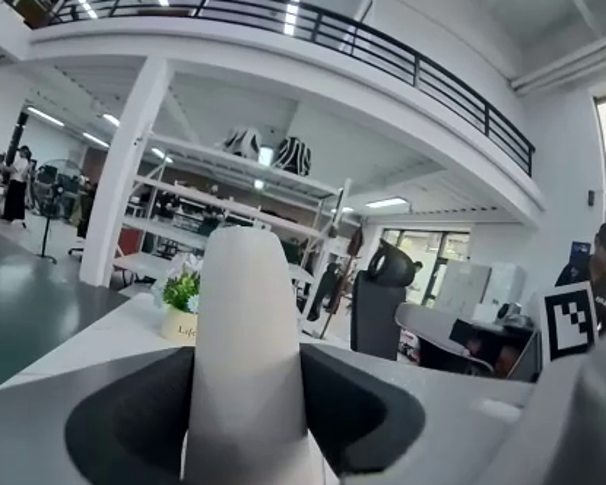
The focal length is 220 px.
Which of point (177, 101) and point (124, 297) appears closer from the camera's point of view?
point (124, 297)

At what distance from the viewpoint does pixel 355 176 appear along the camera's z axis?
411.4cm

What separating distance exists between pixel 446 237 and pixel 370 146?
2636mm

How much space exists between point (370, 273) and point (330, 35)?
262.0cm

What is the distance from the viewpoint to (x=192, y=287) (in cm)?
39.5

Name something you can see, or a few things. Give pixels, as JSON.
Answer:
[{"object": "telephone handset", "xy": [246, 399]}]

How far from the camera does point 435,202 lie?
3.877m

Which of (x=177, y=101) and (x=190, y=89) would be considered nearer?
(x=190, y=89)

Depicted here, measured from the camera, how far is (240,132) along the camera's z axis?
1820 millimetres

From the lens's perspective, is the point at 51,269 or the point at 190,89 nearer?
the point at 51,269

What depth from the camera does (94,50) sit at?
3.804 feet

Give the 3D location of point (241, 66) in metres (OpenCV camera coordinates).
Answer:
(-0.466, -1.578, 1.582)

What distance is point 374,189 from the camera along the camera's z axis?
13.296ft

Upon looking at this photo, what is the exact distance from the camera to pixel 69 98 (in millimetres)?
2178

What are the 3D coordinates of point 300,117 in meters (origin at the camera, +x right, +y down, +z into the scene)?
(0.017, -1.483, 2.434)

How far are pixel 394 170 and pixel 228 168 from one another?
2.570m

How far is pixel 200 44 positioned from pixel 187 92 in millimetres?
1218

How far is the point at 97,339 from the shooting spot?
0.279 meters
